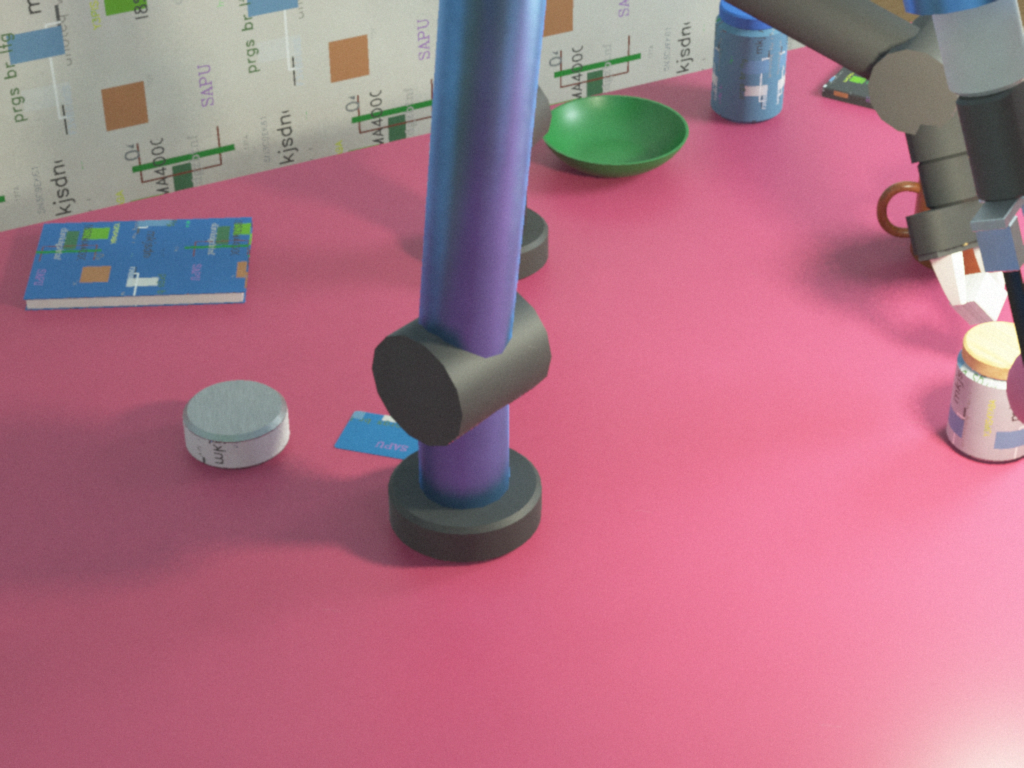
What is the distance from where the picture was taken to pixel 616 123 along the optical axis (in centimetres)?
207.3

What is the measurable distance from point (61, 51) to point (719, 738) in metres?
1.204

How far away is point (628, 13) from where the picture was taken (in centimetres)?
249.7

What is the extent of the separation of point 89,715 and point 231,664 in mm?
106

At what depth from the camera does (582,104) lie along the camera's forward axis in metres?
2.070

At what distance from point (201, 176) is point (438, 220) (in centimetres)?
103.6

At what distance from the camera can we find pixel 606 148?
80.65 inches

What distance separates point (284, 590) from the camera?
149.0 cm

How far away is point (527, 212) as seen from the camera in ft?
6.169

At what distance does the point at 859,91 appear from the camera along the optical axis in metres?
2.135

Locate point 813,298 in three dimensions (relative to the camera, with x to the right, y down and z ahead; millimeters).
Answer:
(276, -78, 1820)

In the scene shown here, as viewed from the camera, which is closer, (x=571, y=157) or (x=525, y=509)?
(x=525, y=509)

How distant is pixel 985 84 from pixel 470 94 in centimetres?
38.0

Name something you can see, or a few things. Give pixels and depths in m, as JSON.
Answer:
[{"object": "jar", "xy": [747, 67], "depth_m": 2.056}, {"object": "bowl", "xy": [615, 135], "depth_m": 2.068}]

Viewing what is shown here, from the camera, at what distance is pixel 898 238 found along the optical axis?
190.6 centimetres

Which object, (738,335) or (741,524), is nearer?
(741,524)

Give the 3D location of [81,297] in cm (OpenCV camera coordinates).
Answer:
(-39.0, -7.8, 180.4)

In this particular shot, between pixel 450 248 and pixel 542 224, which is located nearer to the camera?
pixel 450 248
